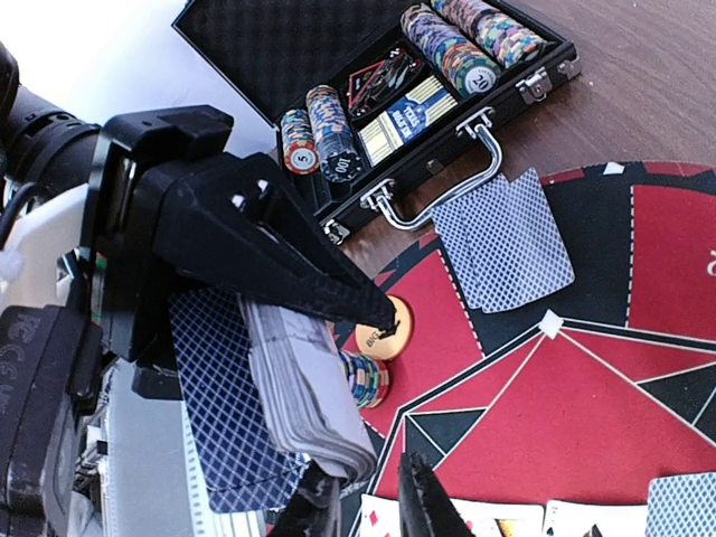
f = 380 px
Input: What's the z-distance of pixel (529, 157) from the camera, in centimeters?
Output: Approximately 24.7 centimeters.
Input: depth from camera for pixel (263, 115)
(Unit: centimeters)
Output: Maybe 44.7 centimeters.
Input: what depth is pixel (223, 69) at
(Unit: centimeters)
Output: Pixel (223, 69) sits about 42.2 centimeters away.
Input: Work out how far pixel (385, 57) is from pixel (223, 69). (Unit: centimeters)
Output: Looks like 21.0 centimeters.
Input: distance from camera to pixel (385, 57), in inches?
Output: 14.9 inches, roughly.
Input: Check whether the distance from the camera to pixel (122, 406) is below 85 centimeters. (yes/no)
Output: Yes.
